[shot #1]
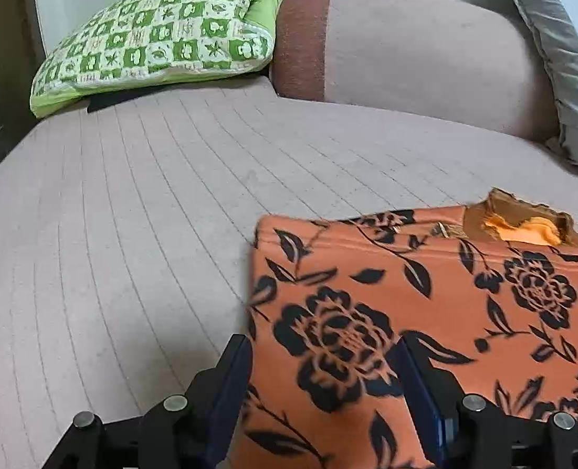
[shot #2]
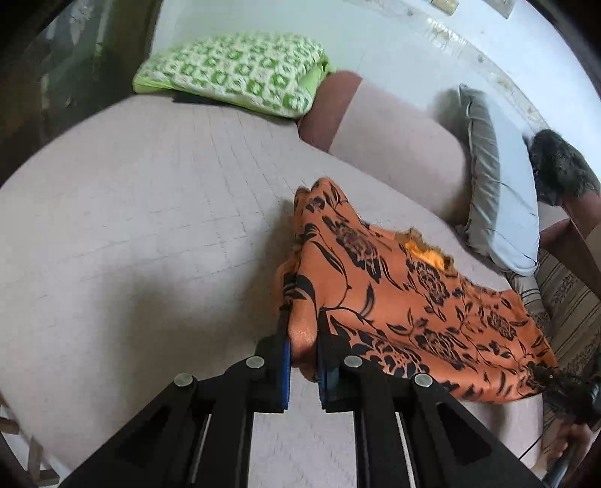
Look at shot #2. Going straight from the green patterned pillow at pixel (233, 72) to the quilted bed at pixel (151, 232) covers 48.4 centimetres.
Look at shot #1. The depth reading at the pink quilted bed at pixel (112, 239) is 30.4 centimetres.
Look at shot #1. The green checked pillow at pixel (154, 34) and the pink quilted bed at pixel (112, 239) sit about 39.0 centimetres from each other.
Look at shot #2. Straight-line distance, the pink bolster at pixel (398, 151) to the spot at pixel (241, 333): 60.8 centimetres.
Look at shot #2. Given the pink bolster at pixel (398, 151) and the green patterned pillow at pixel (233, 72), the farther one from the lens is the pink bolster.
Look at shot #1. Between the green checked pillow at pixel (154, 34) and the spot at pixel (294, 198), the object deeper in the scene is the green checked pillow at pixel (154, 34).
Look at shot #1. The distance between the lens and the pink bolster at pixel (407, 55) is 47.2 centimetres.
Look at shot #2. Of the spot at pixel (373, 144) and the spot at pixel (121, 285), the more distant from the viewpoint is the spot at pixel (373, 144).
